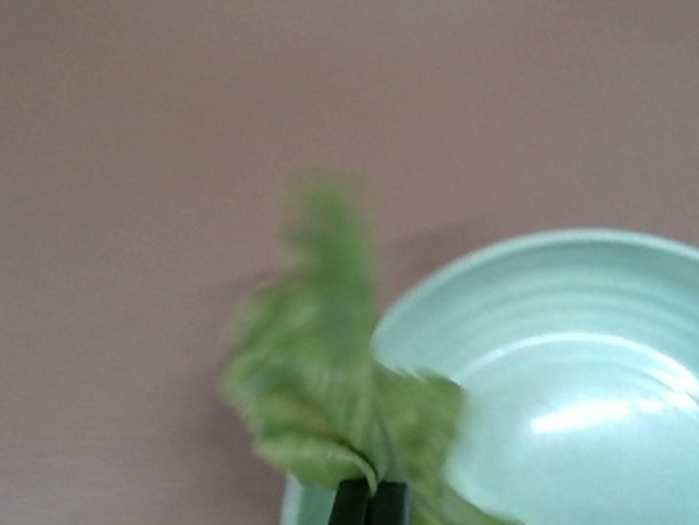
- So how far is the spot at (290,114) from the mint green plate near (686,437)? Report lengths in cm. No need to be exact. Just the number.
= 18
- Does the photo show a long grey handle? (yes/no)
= no
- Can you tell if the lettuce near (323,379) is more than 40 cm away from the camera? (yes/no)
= no
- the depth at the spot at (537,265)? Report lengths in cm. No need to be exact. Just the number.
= 21
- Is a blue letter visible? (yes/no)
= no
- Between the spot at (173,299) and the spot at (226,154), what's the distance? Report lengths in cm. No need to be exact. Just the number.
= 6
